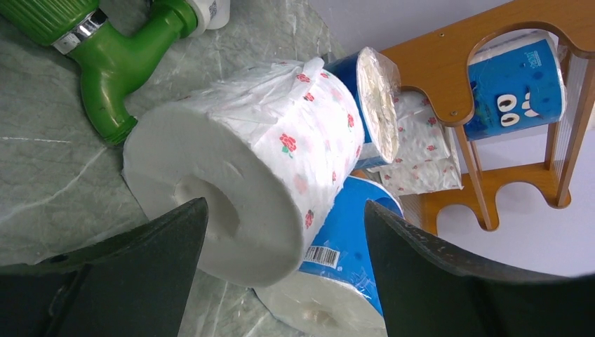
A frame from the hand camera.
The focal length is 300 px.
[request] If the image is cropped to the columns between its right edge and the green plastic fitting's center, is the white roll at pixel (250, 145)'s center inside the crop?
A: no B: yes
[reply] B
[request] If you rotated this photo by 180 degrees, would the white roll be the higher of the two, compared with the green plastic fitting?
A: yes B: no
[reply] A
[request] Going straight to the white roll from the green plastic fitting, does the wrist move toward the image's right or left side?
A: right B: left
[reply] A
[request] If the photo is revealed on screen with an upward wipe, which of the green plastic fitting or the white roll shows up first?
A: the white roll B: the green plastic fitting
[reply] A
